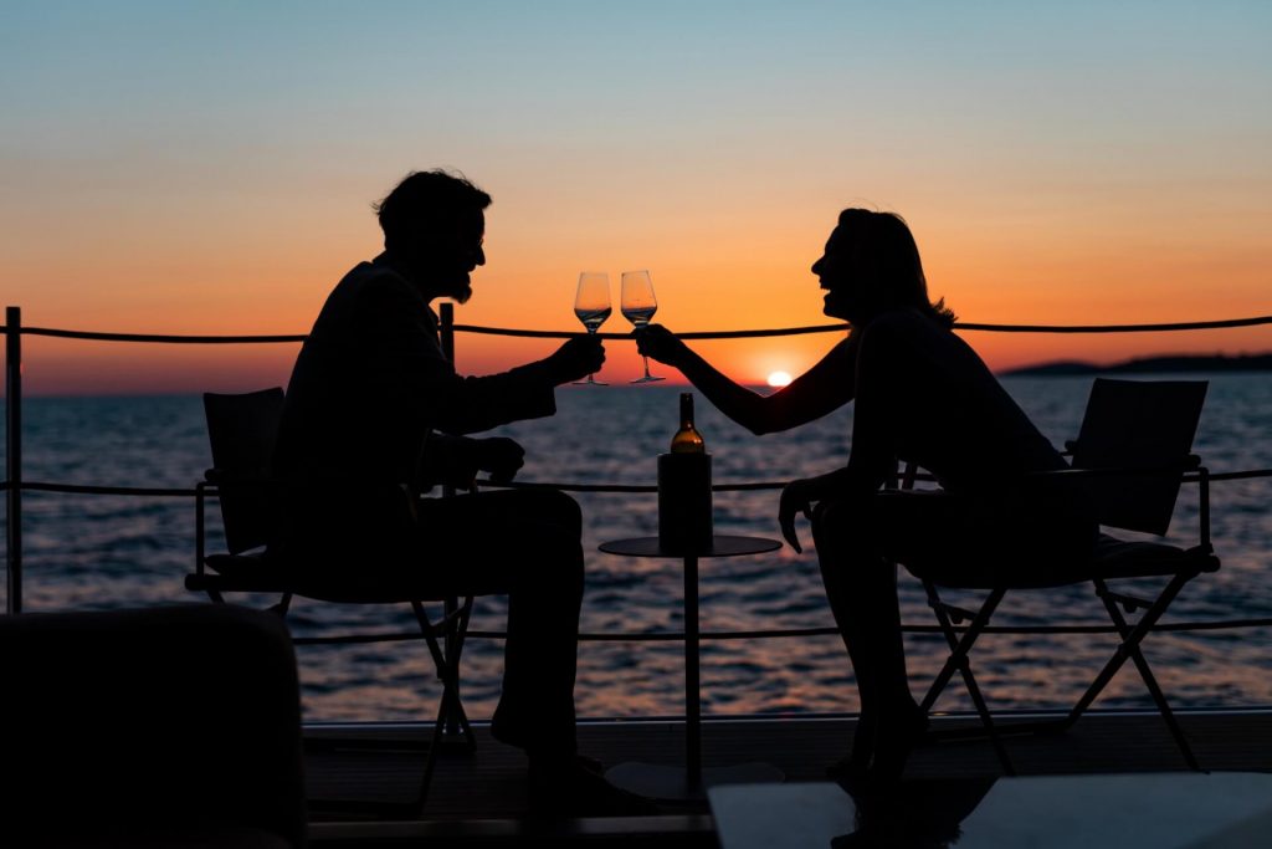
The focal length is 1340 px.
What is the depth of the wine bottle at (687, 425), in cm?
280.5
